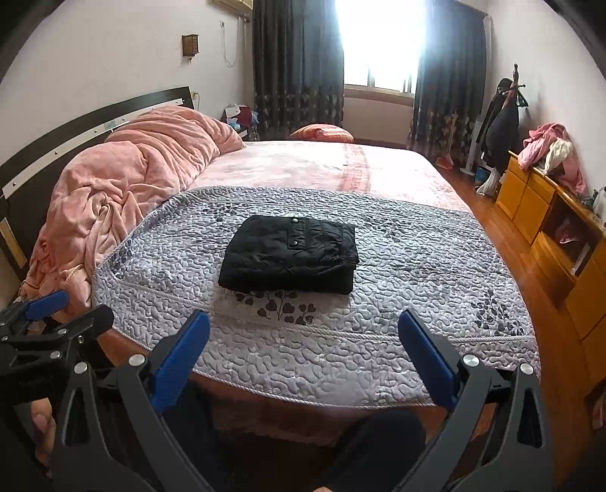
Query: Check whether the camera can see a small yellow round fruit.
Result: No.
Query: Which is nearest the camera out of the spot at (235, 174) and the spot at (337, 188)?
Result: The spot at (337, 188).
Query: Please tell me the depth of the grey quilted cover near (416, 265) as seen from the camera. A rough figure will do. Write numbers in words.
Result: Six hundred twenty-two millimetres.
